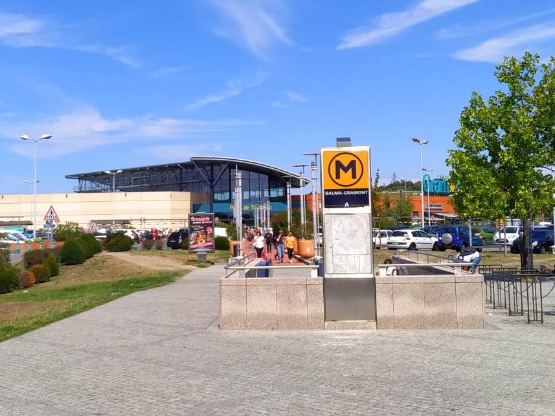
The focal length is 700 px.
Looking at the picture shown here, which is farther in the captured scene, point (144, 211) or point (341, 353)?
point (144, 211)

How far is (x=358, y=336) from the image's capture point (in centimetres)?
1141

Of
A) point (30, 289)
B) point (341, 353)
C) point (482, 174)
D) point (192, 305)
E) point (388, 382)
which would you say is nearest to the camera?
point (388, 382)

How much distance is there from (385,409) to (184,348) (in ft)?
14.1

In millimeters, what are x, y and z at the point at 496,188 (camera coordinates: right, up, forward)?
(6585, 596, 21484)

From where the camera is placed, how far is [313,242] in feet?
118

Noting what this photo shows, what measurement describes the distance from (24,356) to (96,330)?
92.1 inches

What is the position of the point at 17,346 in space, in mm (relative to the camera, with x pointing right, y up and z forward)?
(-4203, -2246, 11193)

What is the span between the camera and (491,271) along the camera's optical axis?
16884mm

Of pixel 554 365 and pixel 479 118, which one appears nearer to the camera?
pixel 554 365

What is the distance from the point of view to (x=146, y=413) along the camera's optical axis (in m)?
7.04

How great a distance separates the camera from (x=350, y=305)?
1206 centimetres

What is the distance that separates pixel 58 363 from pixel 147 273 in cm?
1890

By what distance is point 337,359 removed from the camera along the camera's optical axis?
9687 mm

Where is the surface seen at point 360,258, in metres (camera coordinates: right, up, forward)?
(1.43, -0.87, 12.29)

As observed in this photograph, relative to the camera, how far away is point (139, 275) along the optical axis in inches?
1117

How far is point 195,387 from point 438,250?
3364 cm

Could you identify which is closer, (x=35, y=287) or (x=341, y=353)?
(x=341, y=353)

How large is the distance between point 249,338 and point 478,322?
385 centimetres

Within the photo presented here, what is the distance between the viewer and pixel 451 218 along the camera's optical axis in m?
80.1

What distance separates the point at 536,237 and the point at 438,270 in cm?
2914

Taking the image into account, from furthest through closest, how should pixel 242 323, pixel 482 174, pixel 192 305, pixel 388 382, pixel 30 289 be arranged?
1. pixel 30 289
2. pixel 482 174
3. pixel 192 305
4. pixel 242 323
5. pixel 388 382

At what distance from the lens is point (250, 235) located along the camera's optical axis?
174 ft
